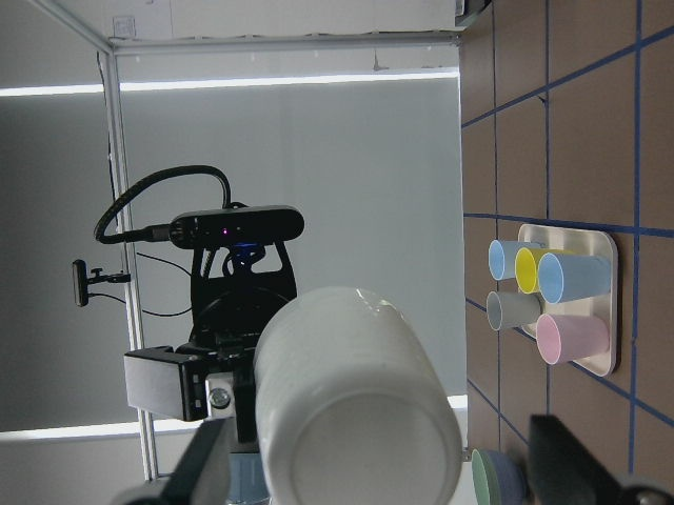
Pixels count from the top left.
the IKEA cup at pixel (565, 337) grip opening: 2.5 in
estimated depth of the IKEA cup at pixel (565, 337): 27.6 in
